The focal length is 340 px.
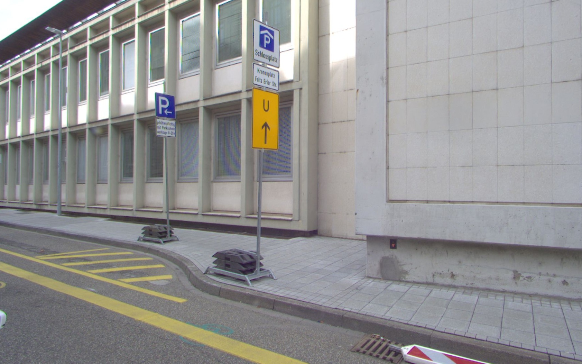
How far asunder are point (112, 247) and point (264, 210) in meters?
4.14

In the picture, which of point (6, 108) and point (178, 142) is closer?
point (178, 142)

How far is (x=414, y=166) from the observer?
16.5 ft

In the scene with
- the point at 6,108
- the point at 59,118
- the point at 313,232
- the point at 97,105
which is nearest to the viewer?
the point at 313,232

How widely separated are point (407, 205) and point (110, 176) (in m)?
13.7

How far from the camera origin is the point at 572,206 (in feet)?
13.4

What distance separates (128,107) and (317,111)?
9.46 m

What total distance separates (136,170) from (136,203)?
1279 mm

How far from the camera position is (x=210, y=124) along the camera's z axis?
11.8 metres

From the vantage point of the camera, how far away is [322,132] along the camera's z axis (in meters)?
9.50

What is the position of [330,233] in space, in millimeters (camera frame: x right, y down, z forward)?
(1087, 1355, 9266)

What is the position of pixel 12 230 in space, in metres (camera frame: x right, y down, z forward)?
(-9.64, 1.63, 12.27)

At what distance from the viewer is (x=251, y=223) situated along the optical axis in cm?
1024

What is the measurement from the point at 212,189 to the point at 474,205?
8855 mm

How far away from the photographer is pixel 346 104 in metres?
9.05

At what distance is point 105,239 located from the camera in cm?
984

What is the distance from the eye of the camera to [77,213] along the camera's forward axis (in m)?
17.1

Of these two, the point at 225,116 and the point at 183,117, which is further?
the point at 183,117

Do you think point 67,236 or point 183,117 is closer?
point 67,236

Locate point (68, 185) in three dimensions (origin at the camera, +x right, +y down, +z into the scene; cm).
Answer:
(-1094, 15, 1723)

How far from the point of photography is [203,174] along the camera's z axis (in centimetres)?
1160

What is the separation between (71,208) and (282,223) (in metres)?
12.8

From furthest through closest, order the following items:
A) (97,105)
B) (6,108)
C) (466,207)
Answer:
(6,108)
(97,105)
(466,207)
